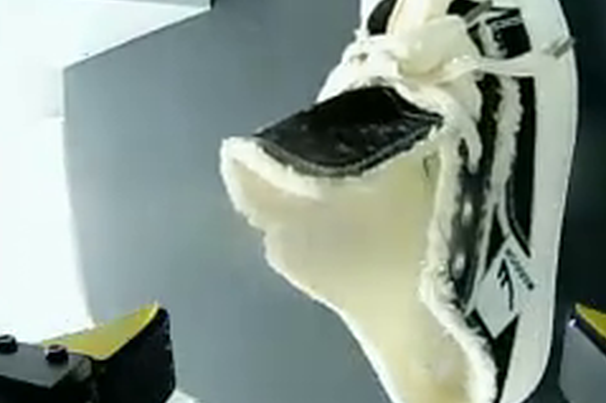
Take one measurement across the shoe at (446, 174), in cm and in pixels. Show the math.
True size ≈ 15.4 cm
Endpoints: (310, 294), (575, 61)
Size in the image = √((575 - 310)² + (294 - 61)²) = 353 px
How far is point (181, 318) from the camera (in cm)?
48.5
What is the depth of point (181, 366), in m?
0.502
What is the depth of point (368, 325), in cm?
24.0
